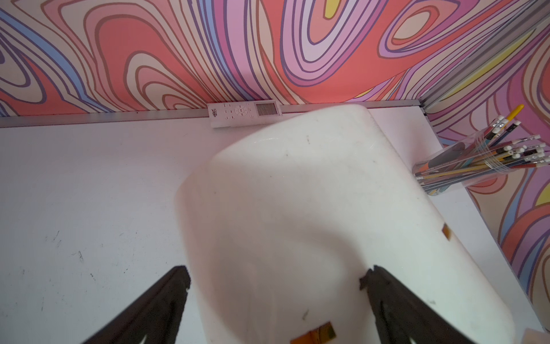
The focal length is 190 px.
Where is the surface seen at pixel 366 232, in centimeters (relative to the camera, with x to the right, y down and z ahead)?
(5.0, 3.3, 10.6)

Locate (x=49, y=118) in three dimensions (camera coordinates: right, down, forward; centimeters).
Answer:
(-39.5, -8.3, 33.3)

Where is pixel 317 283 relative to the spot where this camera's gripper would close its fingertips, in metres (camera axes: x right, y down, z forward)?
(0.021, 0.003, 0.001)

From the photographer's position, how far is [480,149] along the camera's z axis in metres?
0.345

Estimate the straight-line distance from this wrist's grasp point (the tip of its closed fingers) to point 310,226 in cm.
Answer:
3.0

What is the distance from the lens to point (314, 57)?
385mm

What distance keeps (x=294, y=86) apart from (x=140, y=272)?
423mm

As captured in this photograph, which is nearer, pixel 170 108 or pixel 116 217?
pixel 116 217

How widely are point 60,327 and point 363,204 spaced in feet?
1.250

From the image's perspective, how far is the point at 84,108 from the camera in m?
0.350

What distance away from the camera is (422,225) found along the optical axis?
120 mm

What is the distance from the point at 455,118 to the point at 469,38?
0.199 m

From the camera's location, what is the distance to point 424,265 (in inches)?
4.25

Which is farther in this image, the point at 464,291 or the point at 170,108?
the point at 170,108

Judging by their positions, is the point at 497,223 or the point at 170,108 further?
the point at 497,223

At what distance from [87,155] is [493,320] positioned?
19.42 inches

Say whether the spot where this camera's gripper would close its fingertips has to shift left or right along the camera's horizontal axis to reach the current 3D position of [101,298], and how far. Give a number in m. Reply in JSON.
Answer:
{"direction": "left", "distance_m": 0.235}

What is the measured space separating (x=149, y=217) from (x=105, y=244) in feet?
0.205

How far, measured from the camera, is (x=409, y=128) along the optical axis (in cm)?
53.1

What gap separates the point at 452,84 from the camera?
53.5 cm

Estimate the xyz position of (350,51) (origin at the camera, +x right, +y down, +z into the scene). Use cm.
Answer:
(15.4, -22.7, 39.7)

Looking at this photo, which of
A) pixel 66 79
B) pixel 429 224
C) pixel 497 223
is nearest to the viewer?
pixel 429 224

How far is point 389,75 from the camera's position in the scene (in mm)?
488

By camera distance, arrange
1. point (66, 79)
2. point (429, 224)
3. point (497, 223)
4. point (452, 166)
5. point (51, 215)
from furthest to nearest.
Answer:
point (497, 223) > point (452, 166) > point (66, 79) > point (51, 215) > point (429, 224)

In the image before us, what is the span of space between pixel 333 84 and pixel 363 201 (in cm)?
41.3

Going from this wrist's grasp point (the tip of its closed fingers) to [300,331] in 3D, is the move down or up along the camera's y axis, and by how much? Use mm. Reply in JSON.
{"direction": "down", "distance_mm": 22}

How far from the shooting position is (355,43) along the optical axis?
382 mm
